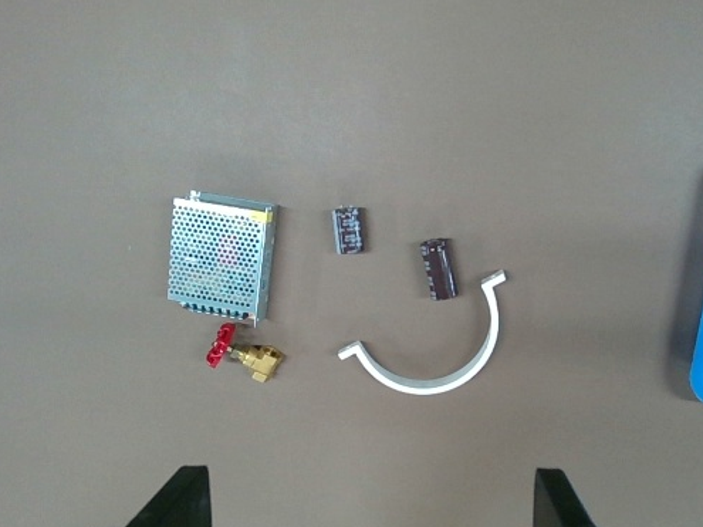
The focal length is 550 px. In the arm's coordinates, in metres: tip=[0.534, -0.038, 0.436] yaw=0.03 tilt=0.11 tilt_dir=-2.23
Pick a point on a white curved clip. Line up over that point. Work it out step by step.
White curved clip: at (419, 387)
Spot straight below the gripper: (424, 278)
Gap right in the image ≈ -0.007 m
Gap up in the image ≈ -0.120 m
Image right, in the arm's axes = (cos(yaw), sin(yaw)) = (cos(0.03), sin(0.03)) = (1.000, 0.030)
Image up, in the arm's axes = (-sin(yaw), cos(yaw)) = (-0.030, 1.000)
Move = gap right × image right + gap up × image up = -0.007 × (1.000, 0.030) + (-0.120) × (-0.030, 1.000) = (-0.003, -0.120) m
New position = tip + move = (0.534, -0.038) + (-0.003, -0.120) = (0.531, -0.158) m
Length of the move = √((-0.003)² + (-0.120)²) = 0.120 m
Lined up to begin with (within 0.02 m)? 0.120 ≥ 0.02, so no
